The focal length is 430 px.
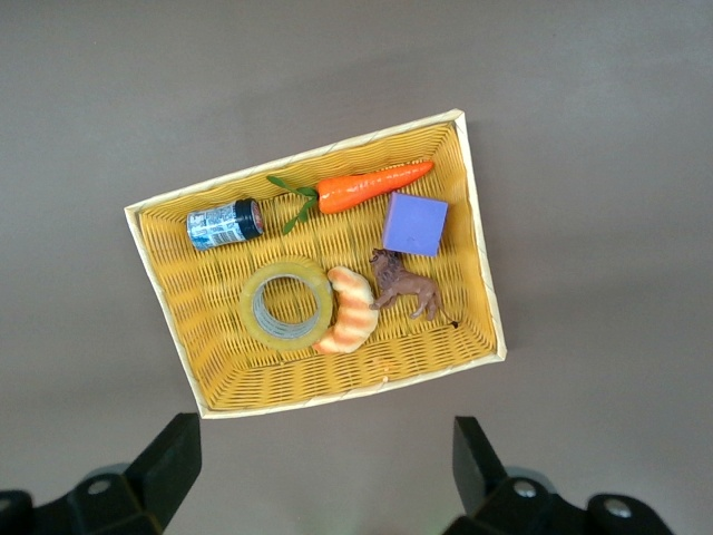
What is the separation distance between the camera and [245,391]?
56.7 centimetres

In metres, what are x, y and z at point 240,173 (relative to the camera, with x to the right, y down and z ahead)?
(-0.130, -0.105, 0.469)

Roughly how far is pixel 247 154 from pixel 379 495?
0.511 m

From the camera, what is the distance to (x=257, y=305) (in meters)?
0.532

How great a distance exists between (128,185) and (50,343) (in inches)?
10.07

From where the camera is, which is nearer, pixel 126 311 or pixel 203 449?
pixel 126 311

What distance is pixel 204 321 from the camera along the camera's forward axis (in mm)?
565

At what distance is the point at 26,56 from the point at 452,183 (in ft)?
1.743

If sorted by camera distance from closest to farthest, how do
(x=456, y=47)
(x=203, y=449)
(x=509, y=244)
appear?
(x=456, y=47) → (x=509, y=244) → (x=203, y=449)

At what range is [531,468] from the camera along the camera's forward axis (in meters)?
0.610

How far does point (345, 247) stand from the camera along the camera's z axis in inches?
21.63

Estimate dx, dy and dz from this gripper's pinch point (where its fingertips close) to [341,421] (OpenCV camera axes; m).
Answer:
(-0.014, 0.155, 0.441)

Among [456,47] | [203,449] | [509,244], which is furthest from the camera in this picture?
[203,449]

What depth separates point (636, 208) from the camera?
1.732ft

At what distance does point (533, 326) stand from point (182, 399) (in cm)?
49.3

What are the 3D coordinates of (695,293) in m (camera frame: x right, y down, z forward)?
(0.431, 0.031, 0.547)

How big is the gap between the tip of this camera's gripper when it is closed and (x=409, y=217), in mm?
341

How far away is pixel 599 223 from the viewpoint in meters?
0.533

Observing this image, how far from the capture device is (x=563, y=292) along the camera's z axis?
1.814 ft

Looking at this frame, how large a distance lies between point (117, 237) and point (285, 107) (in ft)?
0.909

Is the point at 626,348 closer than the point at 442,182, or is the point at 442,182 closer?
the point at 442,182

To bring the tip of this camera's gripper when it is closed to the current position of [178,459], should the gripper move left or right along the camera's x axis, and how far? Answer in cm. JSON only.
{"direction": "left", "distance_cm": 4.5}

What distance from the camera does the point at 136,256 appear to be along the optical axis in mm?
564

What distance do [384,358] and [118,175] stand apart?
0.410 metres

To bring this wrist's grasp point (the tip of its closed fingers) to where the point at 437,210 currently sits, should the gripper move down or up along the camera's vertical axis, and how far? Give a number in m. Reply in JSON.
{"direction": "up", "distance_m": 0.125}

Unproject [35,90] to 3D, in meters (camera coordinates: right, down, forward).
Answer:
(-0.396, -0.218, 0.522)

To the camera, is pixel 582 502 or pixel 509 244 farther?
pixel 582 502
